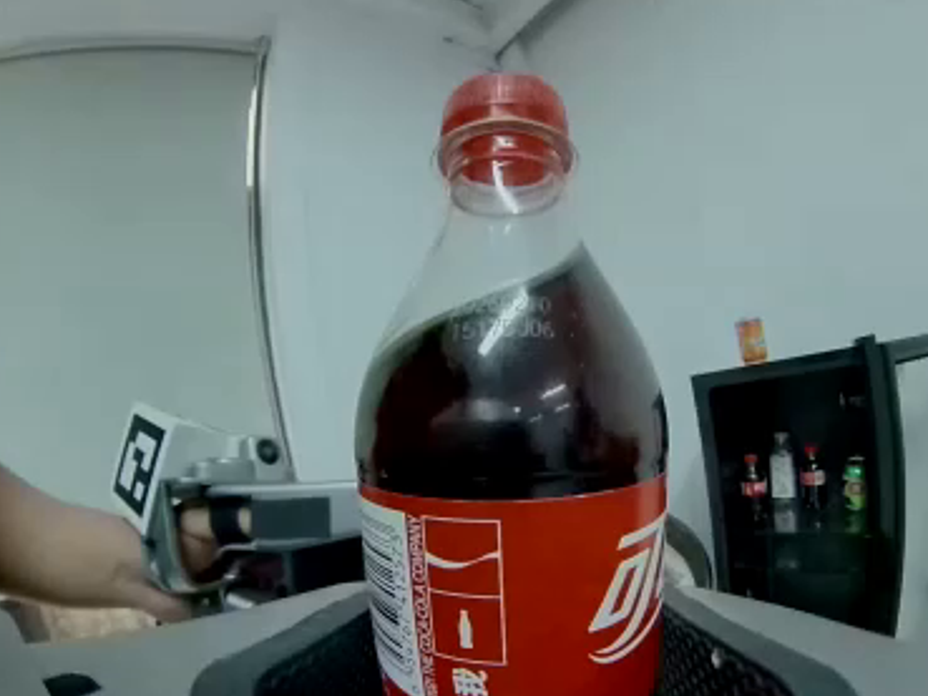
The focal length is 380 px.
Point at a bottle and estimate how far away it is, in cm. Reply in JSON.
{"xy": [511, 408], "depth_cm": 7.0}
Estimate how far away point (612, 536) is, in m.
0.072
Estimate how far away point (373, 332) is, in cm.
101.2
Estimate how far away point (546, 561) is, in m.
0.068
